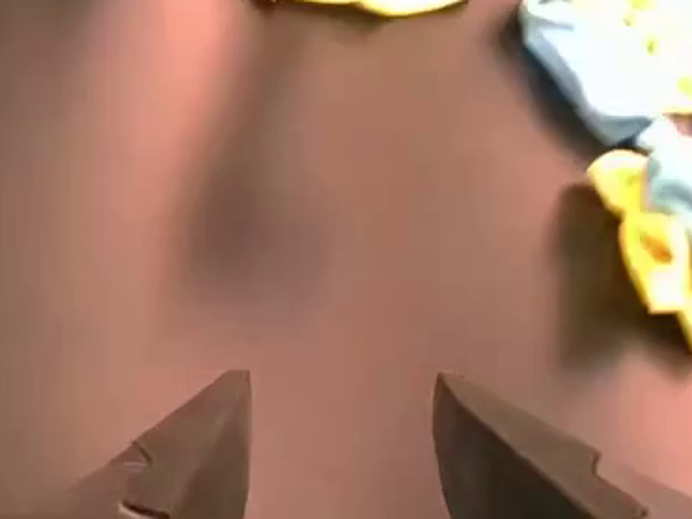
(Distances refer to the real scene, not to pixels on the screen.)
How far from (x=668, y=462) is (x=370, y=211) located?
278 mm

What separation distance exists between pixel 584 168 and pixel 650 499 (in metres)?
0.53

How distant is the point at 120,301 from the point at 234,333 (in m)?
0.07

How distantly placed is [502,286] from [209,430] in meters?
0.40

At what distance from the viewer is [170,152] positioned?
0.39 meters

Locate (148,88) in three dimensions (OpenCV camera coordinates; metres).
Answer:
(-0.135, -0.116, 0.404)

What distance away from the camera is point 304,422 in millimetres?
344

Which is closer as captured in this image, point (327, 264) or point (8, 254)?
point (8, 254)

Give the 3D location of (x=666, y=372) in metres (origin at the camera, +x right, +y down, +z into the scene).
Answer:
(0.246, 0.088, 0.483)

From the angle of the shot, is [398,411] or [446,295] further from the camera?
[446,295]

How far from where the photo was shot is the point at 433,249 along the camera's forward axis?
1.452ft

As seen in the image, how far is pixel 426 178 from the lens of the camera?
47.1 cm

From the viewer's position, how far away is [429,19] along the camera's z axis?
22.15 inches

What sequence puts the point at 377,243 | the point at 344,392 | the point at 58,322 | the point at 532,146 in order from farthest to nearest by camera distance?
the point at 532,146, the point at 377,243, the point at 344,392, the point at 58,322

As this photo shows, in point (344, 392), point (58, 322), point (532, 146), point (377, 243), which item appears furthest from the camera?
point (532, 146)

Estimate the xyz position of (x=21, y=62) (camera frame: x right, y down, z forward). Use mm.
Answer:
(-207, -126, 373)

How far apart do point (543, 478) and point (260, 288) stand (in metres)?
0.31

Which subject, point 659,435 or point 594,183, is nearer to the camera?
point 659,435

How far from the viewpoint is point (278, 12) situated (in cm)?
48.8

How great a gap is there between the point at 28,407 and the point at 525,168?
414 mm

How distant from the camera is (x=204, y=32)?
447 mm

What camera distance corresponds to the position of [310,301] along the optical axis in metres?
0.38

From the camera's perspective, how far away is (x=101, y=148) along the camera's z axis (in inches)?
14.53
